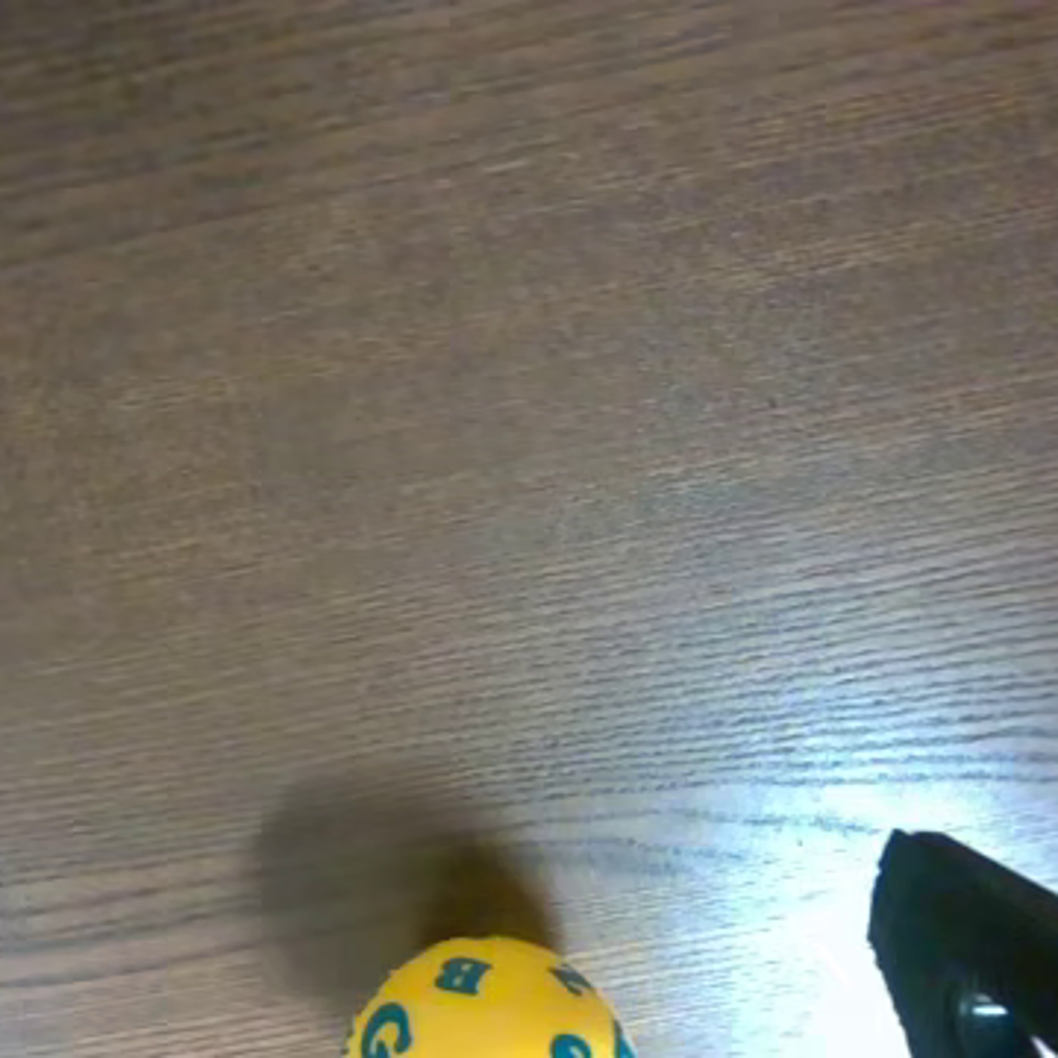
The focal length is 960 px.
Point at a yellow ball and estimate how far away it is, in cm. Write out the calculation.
Pixel: (486, 1000)
Endpoints: (374, 997), (601, 997)
Size in the image = 601 - 374 = 227 px
True size ≈ 4.8 cm
Distance from the camera = focal length × true size / size in the image = 960 × 4.8 / 227 = 20.3 cm
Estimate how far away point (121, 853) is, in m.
0.232
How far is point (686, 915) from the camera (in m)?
0.236
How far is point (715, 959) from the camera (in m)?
0.239
